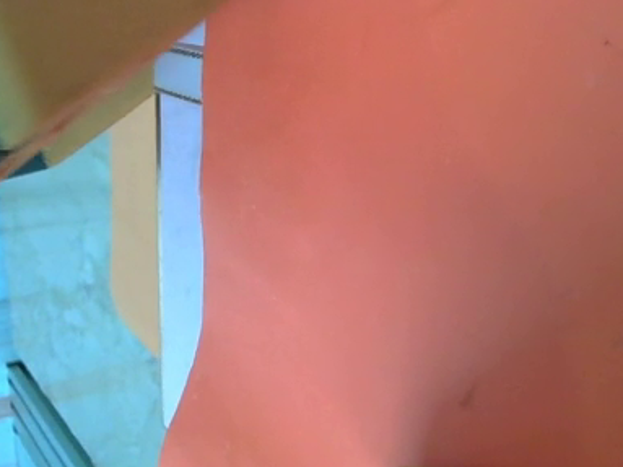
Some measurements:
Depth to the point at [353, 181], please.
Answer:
about 9.8 cm
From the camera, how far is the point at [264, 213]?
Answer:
about 11.7 cm
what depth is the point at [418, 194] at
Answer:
about 8.9 cm
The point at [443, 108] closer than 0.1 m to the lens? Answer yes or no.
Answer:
yes
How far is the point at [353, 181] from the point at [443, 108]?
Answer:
about 2.0 cm
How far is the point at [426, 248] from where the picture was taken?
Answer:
about 8.9 cm
